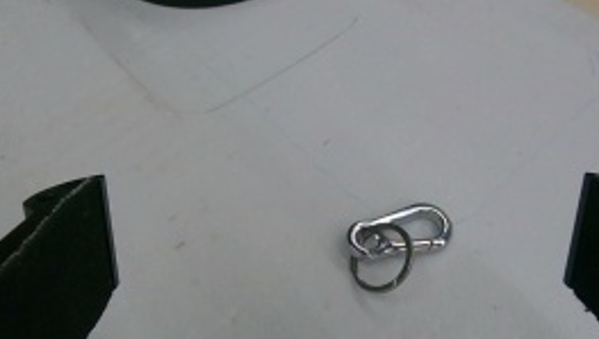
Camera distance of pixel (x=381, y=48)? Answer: 0.295 m
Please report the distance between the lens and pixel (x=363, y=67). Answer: 0.285 m
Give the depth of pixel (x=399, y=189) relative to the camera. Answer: 0.236 m
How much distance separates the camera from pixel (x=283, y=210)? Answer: 0.230 m
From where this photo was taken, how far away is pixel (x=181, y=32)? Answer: 0.305 m
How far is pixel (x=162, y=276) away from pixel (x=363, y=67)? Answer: 0.160 m
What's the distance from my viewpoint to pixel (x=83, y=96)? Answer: 0.275 m
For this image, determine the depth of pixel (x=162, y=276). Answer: 0.211 m
